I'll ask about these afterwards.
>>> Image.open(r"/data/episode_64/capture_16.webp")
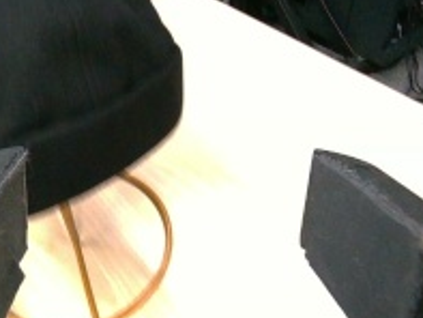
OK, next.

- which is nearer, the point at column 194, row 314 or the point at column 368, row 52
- the point at column 194, row 314
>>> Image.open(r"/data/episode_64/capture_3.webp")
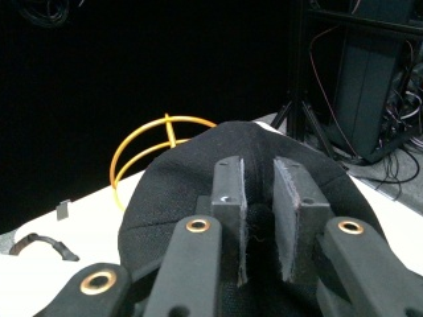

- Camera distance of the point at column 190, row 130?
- 145.0 centimeters
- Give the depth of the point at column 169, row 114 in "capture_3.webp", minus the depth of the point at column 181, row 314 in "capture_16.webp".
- 101.3 centimeters
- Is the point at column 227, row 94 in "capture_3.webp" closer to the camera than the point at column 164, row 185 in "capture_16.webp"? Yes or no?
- no
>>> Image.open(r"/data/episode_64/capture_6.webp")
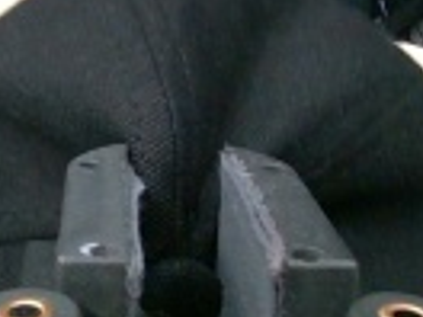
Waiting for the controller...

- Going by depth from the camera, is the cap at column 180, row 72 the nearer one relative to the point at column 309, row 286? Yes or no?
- no
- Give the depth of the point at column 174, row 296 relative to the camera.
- 9.8 centimeters
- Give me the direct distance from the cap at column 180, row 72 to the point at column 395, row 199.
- 4.3 centimeters
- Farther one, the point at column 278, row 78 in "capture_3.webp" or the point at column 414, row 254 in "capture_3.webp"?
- the point at column 278, row 78 in "capture_3.webp"
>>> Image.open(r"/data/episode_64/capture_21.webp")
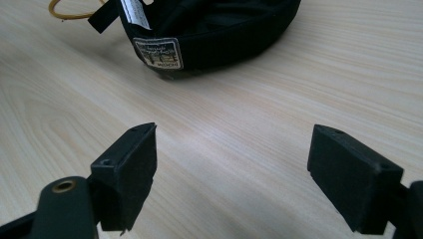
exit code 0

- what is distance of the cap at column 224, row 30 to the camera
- 17.6 centimeters
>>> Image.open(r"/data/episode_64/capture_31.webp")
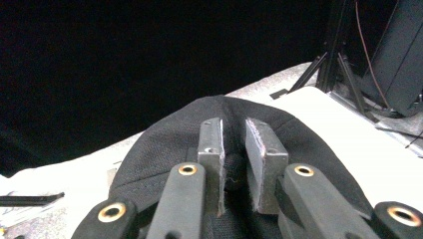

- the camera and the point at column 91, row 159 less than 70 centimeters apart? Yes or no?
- no
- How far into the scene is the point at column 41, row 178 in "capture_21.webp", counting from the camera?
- 15.6 centimeters
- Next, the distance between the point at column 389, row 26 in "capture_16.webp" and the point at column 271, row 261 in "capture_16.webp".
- 121.0 centimeters
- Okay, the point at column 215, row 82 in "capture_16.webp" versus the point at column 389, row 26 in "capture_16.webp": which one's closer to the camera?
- the point at column 215, row 82 in "capture_16.webp"
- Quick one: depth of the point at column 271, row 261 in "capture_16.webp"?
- 37.0 centimeters
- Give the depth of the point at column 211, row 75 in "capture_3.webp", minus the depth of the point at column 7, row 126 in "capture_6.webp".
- 123.4 centimeters
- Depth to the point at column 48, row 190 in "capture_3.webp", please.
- 124.3 centimeters
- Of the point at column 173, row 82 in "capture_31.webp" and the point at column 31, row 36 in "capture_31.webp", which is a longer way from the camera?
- the point at column 173, row 82 in "capture_31.webp"
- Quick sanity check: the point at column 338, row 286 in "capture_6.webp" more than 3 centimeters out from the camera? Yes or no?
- yes
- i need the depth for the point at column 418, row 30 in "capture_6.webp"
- 181.7 centimeters
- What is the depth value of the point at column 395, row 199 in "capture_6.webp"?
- 12.6 centimeters
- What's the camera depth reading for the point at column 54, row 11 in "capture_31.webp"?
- 74.5 centimeters
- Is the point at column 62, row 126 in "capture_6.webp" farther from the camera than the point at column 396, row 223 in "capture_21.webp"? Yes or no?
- yes
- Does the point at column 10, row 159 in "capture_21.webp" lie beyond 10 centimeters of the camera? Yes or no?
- yes
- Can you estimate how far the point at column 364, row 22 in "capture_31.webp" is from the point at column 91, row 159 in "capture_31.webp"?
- 161.5 centimeters
